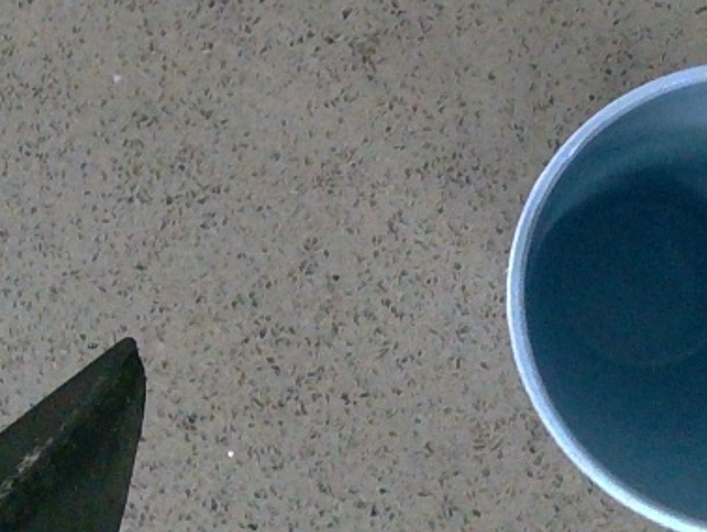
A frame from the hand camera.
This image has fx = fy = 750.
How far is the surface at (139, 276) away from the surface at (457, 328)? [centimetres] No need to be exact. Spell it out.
eleven centimetres
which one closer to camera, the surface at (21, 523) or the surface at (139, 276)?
the surface at (21, 523)
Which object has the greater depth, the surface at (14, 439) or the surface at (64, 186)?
the surface at (64, 186)
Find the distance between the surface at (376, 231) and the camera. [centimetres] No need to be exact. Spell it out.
twenty-four centimetres
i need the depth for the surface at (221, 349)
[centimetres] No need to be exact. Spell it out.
twenty-four centimetres
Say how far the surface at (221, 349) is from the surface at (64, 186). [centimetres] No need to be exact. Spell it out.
eight centimetres
